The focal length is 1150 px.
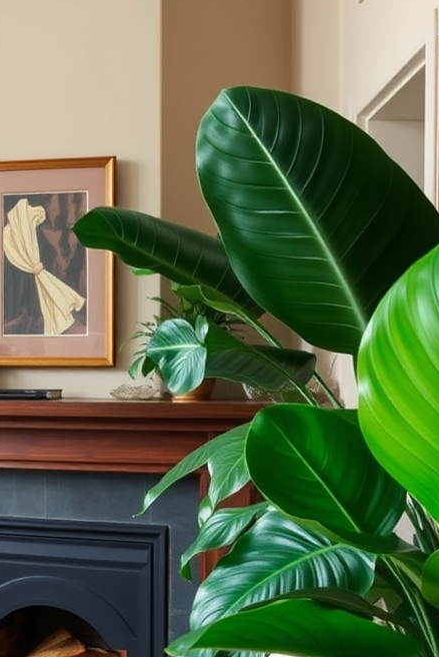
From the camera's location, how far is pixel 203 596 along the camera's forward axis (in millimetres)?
1267

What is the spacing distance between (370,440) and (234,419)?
7.52ft

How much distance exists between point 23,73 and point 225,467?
2.49 metres

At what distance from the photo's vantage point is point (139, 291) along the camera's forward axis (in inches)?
145

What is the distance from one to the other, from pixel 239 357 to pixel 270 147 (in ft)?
1.60

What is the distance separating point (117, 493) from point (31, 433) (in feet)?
1.06

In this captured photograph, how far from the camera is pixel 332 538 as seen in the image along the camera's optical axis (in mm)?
1201

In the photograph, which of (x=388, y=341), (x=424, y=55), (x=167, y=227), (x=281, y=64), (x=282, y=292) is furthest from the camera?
(x=281, y=64)

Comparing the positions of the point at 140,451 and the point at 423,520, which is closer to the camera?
the point at 423,520

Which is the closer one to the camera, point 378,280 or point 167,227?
point 378,280

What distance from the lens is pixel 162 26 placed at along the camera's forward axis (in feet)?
13.2

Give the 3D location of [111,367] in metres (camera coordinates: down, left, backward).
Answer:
(0.13, 0.35, -3.69)

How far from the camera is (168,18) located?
13.6 feet

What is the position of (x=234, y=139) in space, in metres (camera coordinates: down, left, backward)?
(-0.22, -0.02, -1.38)

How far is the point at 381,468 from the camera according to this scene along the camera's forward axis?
1136 mm

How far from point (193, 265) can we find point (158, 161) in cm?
212

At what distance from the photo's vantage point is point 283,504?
109 centimetres

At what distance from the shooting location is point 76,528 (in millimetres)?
3552

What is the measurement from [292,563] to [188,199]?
9.48 feet

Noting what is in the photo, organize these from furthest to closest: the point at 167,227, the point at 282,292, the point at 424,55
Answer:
the point at 424,55
the point at 167,227
the point at 282,292

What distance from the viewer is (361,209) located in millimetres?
1357

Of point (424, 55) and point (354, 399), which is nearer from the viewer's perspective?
point (424, 55)

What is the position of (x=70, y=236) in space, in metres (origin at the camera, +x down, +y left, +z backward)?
(-0.29, 0.48, -3.69)
